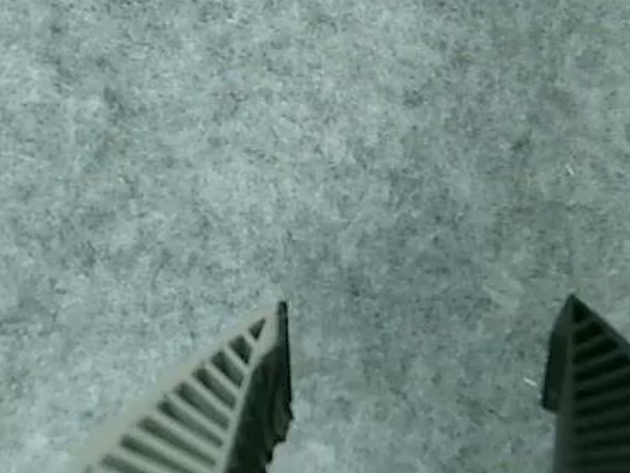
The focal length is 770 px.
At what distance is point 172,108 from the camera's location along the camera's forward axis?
157mm

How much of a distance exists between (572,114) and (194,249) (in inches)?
3.44

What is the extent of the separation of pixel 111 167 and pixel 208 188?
0.019 m

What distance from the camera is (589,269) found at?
6.57 inches

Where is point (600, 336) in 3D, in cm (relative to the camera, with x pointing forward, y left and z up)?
(11.8, -4.4, -1.5)

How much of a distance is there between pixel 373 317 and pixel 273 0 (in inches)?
2.73

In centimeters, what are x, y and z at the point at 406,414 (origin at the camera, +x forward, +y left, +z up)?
(15.9, -1.9, -3.7)

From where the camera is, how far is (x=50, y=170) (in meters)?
0.153

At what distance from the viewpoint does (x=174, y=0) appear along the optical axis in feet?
0.521

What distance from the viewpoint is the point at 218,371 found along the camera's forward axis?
0.353ft

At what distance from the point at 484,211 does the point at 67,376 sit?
0.296 ft

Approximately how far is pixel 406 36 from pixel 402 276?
0.170 ft

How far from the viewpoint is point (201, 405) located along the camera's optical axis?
0.337ft

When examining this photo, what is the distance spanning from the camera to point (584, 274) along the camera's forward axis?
0.167 metres

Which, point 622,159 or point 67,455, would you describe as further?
point 622,159

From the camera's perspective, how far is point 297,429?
156 millimetres

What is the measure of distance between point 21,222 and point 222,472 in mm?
83

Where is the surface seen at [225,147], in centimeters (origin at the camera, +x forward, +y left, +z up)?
(15.8, 1.8, 1.8)

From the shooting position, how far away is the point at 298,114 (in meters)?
0.161
